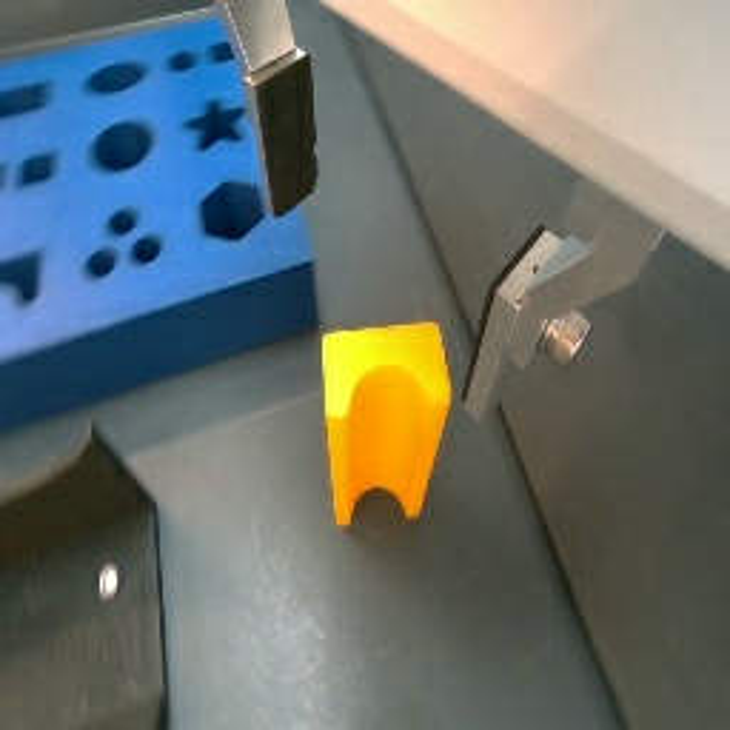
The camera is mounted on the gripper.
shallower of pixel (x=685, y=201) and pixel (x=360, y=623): pixel (x=685, y=201)
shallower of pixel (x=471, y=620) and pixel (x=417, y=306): pixel (x=471, y=620)
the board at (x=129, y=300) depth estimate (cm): 25.1
